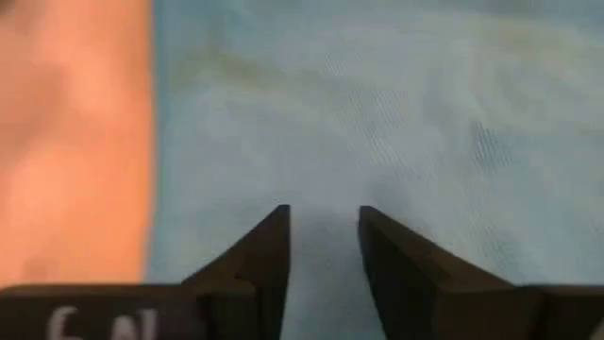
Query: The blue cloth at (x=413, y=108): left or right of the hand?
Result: right
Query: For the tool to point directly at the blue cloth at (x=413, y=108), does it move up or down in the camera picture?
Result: up
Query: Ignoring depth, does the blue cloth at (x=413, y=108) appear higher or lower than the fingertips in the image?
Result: higher
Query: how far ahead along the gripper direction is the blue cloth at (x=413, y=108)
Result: 1.9in
